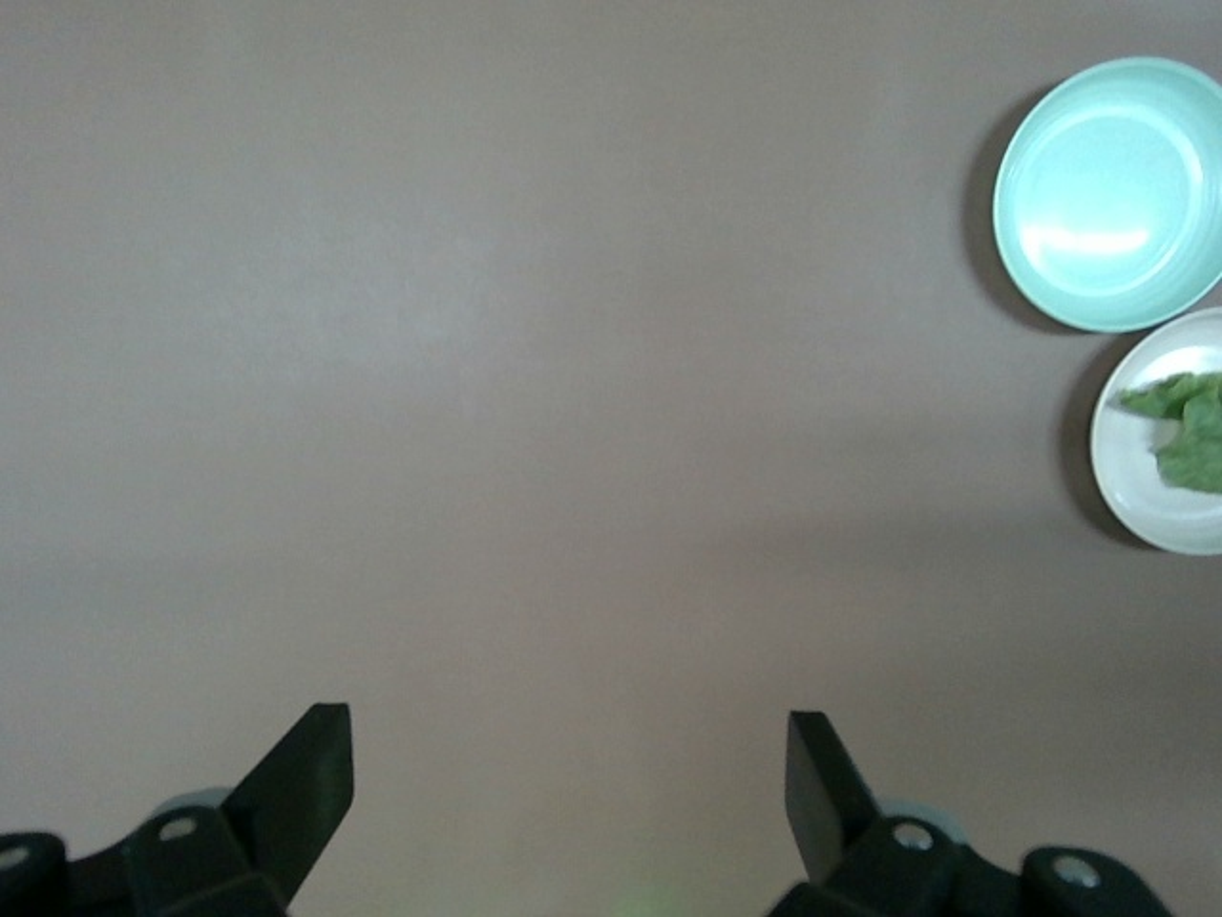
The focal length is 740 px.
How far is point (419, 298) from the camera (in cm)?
60.2
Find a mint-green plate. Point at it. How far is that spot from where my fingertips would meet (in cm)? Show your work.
Where the fingertips would meet: at (570, 746), depth ≈ 16.4 cm
Mint-green plate: at (1110, 180), depth ≈ 57.4 cm
Forward = object depth - fingertip depth = 57.4 - 16.4 = 41.0 cm
Right of the fingertips ≈ 39.7 cm
Down from the fingertips ≈ -28.6 cm
Straight-line distance = √(forward² + right² + down²) = √(41.0² + 39.7² + (-28.6)²) = 63.8 cm
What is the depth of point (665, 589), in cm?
63.6
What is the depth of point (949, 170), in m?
0.583
